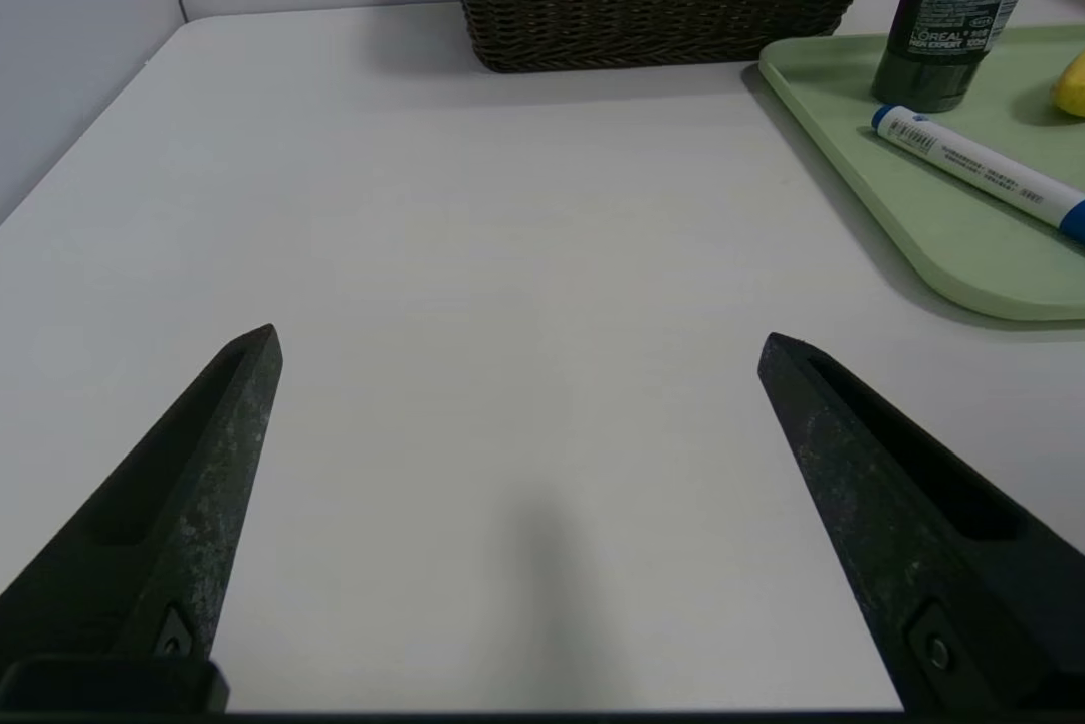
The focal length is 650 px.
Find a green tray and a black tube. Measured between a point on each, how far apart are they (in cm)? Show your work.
Green tray: at (989, 254), depth ≈ 26.7 cm
Black tube: at (944, 31), depth ≈ 33.1 cm
Gap in the image plane ≈ 13.0 cm
Depth gap = 33.1 − 26.7 = 6.4 cm
Straight-line distance = √(gap in the image plane² + depth gap²) = √(13.0² + 6.4²) = 14.5 cm
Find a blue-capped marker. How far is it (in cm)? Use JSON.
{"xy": [1047, 199], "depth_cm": 27.4}
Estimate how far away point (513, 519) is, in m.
0.196
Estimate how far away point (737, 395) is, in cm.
22.5
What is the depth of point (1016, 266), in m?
0.261
